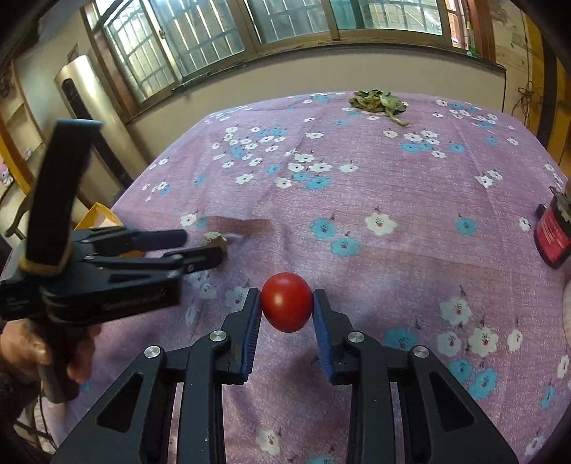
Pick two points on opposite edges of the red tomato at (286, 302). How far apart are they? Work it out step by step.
Physical size ~ 3.2 cm
Endpoints: (286, 272), (286, 332)
Size in pixels = 332 - 272 = 60 px
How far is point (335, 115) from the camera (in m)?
0.342
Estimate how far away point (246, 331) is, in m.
0.081
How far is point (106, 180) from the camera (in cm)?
148.2
